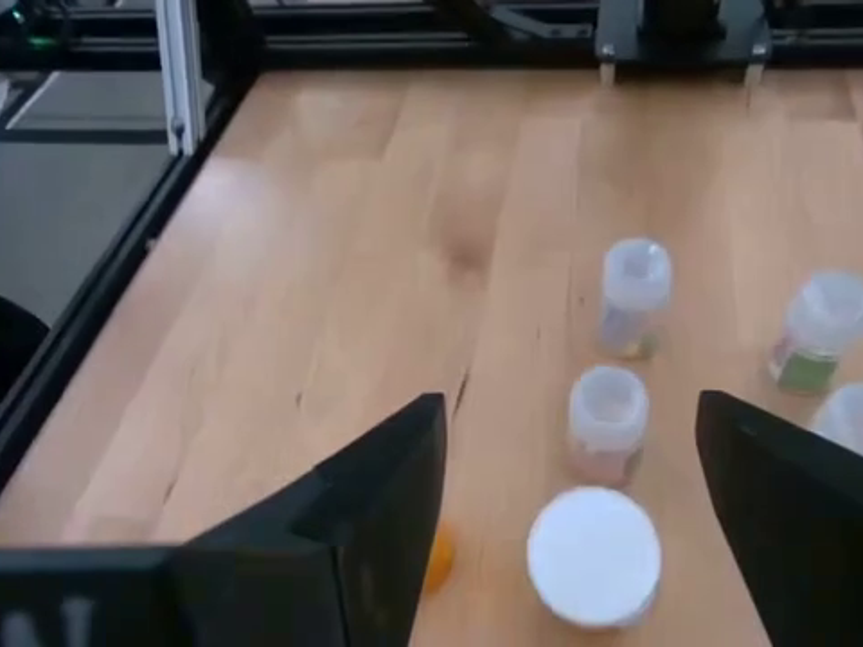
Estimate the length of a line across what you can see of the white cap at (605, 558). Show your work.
Physical size ~ 4.3 cm
Opposite edges: (527, 558), (660, 558)
Size in pixels = 660 - 527 = 133 px
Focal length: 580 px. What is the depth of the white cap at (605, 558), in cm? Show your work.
Depth = focal length * physical size / size in pixels = 580 * 4.3 / 133 = 18.8 cm
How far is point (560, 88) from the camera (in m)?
0.450
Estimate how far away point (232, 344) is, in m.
0.338
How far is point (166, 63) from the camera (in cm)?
42.6
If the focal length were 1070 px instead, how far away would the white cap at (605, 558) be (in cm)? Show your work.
Depth = focal length * physical size / size in pixels = 1070 * 4.3 / 133 = 34.6 cm
